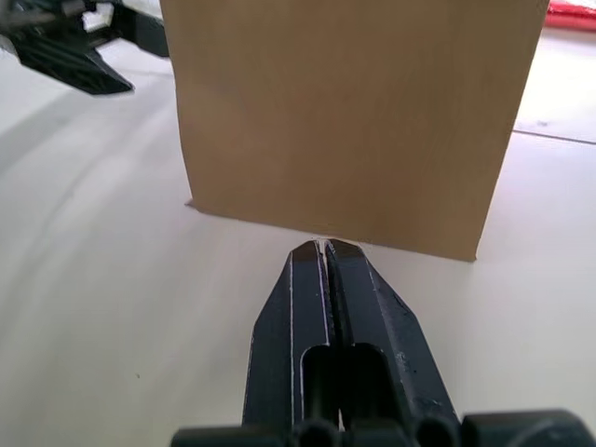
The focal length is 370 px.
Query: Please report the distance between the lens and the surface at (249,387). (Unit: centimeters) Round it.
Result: 6 centimeters.
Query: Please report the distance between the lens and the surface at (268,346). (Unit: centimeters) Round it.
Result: 6 centimeters.
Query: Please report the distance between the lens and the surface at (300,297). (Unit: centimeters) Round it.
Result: 7 centimeters.
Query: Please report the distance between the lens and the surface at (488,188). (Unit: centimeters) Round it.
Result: 18 centimeters.
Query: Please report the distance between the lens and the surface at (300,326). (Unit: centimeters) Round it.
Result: 6 centimeters.
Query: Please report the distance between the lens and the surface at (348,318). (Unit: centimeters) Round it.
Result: 6 centimeters.
